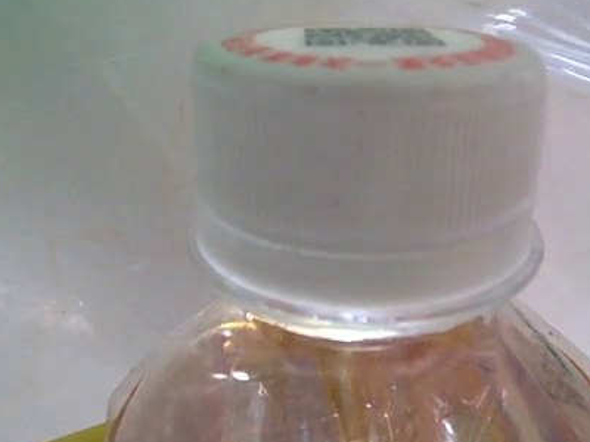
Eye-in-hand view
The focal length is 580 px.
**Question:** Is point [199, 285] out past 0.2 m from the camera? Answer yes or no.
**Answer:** no

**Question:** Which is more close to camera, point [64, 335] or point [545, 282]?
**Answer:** point [64, 335]

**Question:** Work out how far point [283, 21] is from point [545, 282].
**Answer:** 0.134 m

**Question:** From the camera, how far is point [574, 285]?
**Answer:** 0.209 m

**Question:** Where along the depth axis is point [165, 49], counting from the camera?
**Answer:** 0.125 m

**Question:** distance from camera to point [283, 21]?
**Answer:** 0.132 m

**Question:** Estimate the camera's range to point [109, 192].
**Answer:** 0.132 m

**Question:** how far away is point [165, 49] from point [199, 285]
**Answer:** 0.057 m

